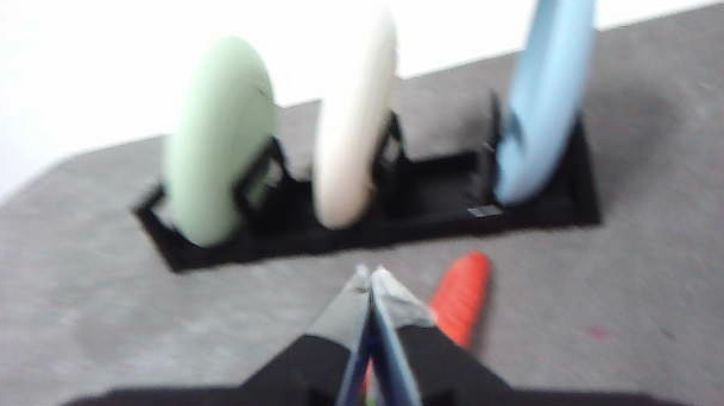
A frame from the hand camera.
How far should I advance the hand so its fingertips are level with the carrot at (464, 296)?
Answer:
18.4 cm
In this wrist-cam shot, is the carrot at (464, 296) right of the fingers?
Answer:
yep
